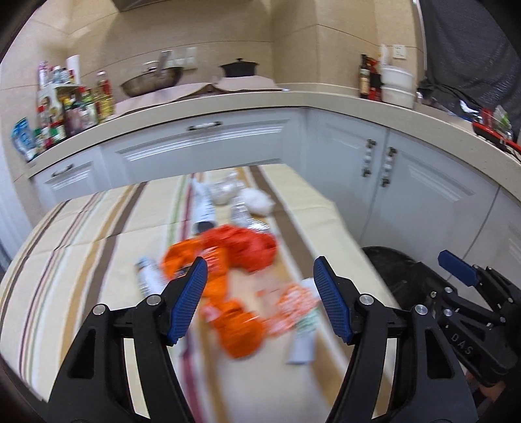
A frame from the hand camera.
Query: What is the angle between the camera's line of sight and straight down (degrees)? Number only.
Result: 56
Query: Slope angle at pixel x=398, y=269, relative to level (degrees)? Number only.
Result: 58
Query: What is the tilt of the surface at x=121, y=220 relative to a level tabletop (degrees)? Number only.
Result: 0
